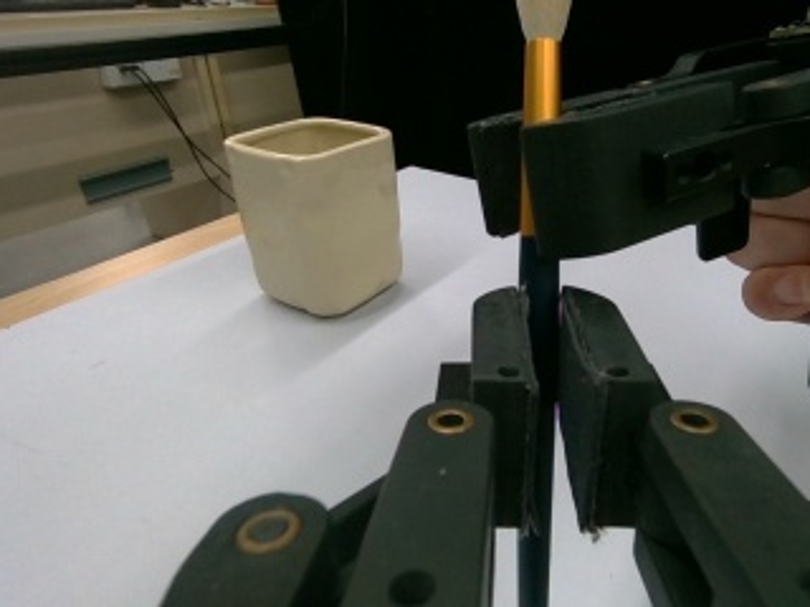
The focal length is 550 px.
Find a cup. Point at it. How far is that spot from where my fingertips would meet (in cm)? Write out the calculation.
Where the fingertips would meet: pixel (530, 340), depth ≈ 11.4 cm
Cup: pixel (315, 173), depth ≈ 30.0 cm
Forward = object depth - fingertip depth = 30.0 - 11.4 = 18.6 cm
Right of the fingertips ≈ -10.2 cm
Down from the fingertips ≈ -7.9 cm
Straight-line distance = √(forward² + right² + down²) = √(18.6² + (-10.2)² + (-7.9)²) = 22.6 cm
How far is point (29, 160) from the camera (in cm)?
116.4
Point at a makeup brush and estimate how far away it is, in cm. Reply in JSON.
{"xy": [540, 69], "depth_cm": 10.2}
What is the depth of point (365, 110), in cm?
136.0
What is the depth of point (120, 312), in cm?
36.6
